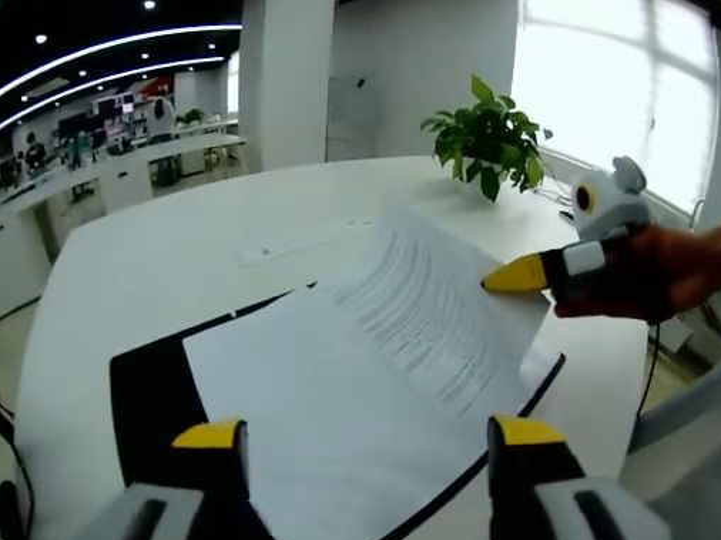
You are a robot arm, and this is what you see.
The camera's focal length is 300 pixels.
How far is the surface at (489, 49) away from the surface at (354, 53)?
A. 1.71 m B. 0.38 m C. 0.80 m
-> A
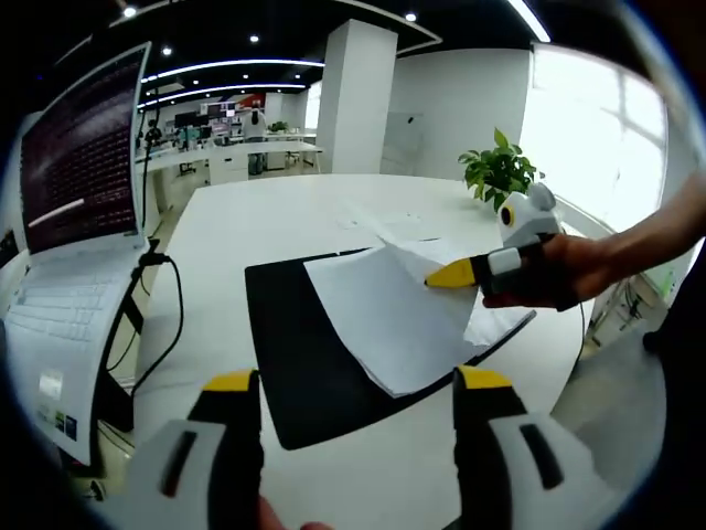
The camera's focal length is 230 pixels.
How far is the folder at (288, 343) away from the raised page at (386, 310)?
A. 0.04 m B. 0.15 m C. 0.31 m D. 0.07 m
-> B
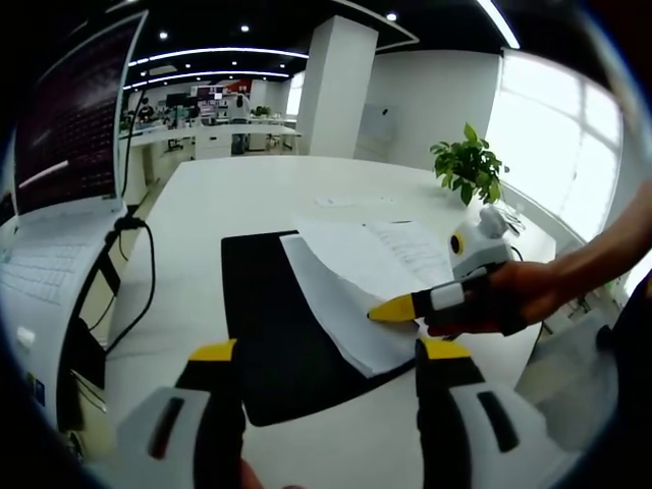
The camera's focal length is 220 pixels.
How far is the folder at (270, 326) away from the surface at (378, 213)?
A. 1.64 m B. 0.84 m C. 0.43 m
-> C
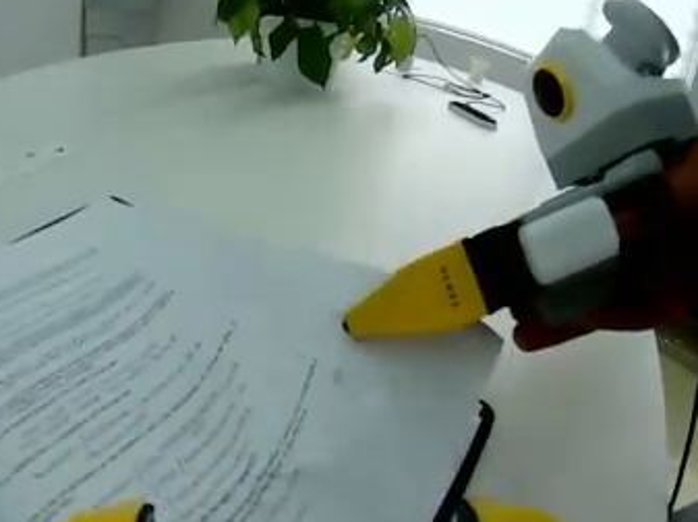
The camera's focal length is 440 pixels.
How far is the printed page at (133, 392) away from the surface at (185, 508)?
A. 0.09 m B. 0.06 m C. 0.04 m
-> B
